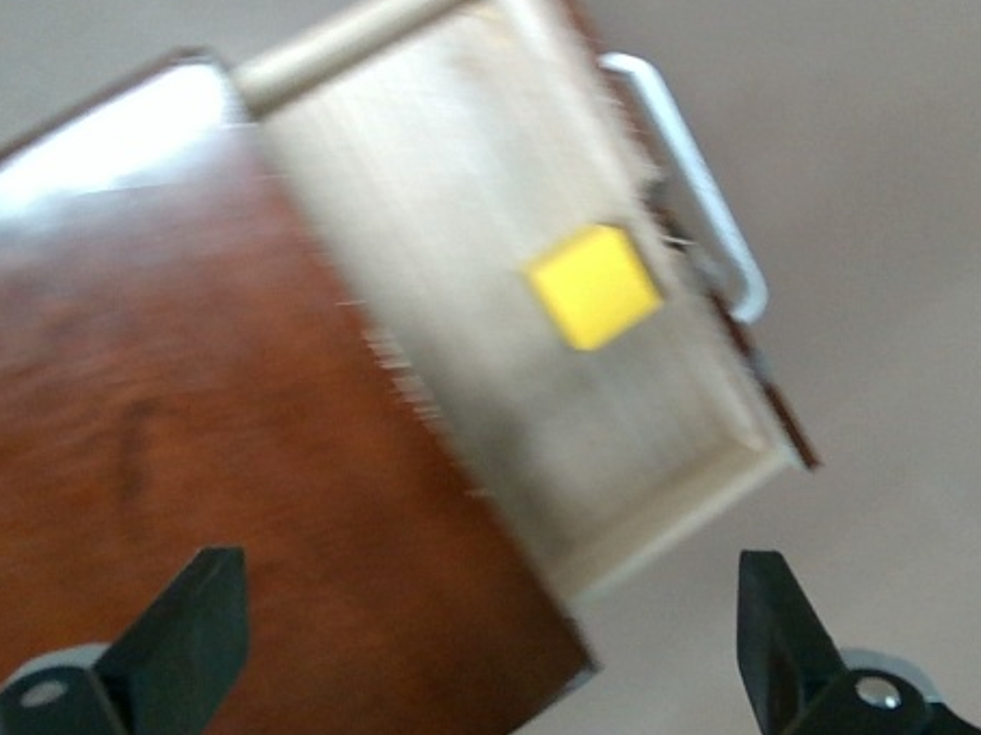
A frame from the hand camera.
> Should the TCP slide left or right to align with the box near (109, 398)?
Left.
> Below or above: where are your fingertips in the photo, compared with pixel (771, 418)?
Below.
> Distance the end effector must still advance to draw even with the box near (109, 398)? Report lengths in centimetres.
18.4 centimetres.
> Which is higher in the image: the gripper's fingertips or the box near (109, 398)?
The box near (109, 398).
